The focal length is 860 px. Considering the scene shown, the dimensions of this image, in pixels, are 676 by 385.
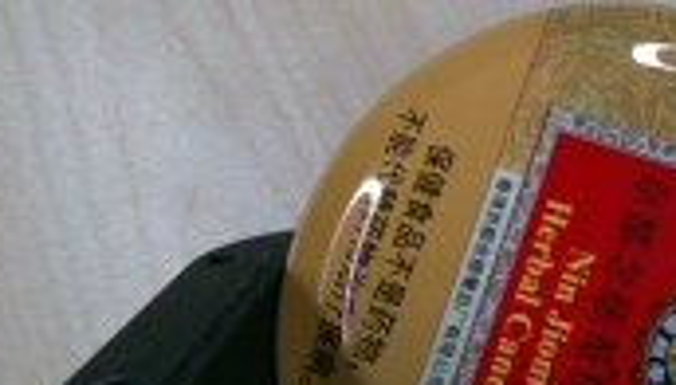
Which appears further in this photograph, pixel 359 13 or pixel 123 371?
pixel 359 13

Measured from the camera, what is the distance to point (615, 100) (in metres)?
0.072

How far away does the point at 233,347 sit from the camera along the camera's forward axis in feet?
0.244

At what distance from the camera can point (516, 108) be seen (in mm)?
75

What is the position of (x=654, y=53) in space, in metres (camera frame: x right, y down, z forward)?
(0.028, -0.012, 0.072)

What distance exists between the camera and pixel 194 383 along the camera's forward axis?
2.67 inches

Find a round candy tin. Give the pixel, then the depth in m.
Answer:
[630, 347], 0.068 m

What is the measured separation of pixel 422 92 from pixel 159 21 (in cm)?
6.4

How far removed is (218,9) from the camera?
12.8 centimetres

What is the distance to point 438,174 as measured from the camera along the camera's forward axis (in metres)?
0.075

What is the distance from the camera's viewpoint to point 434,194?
75 millimetres

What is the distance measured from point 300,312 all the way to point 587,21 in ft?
0.119

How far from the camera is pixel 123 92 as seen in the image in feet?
0.424

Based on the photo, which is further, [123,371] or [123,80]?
[123,80]

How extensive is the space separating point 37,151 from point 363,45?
0.158 feet

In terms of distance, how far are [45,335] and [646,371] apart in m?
0.086

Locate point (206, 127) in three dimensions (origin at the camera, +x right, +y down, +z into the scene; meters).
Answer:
(-0.017, -0.009, 0.125)
